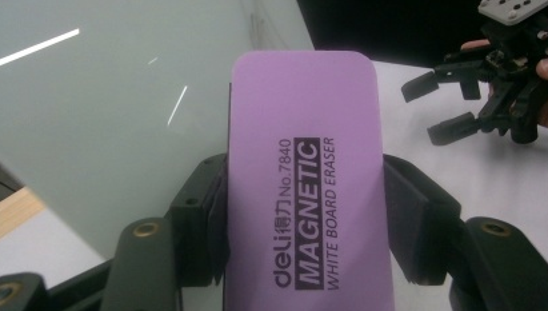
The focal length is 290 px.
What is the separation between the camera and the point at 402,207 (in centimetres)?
7.4

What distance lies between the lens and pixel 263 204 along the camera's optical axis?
7.8cm

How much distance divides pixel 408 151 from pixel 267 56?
0.32 m

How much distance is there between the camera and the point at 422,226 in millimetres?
67

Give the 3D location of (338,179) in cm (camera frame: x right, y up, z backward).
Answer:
(1.8, -0.7, -8.0)

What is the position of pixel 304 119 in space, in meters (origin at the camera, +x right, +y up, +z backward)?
(0.009, 0.010, -0.082)

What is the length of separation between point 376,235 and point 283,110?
4.3cm

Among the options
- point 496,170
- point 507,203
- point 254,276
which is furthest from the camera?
point 496,170

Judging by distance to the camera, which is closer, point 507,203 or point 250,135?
point 250,135

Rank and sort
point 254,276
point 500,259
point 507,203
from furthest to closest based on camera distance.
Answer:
point 507,203, point 254,276, point 500,259

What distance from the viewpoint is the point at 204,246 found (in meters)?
0.07

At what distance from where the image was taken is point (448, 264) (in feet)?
0.22

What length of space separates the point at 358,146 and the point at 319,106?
1.6 cm

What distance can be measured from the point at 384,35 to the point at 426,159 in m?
0.39

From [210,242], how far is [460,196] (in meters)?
0.31

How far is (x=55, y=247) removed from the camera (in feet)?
0.96

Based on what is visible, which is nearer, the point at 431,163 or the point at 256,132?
the point at 256,132

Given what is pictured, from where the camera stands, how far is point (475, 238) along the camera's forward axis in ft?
0.20

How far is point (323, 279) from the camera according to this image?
76 mm

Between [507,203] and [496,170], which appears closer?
[507,203]

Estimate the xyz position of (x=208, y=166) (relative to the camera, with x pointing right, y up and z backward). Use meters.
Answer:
(-0.019, -0.003, -0.086)

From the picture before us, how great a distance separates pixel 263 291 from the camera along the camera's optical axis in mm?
75

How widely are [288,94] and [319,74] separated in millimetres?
11
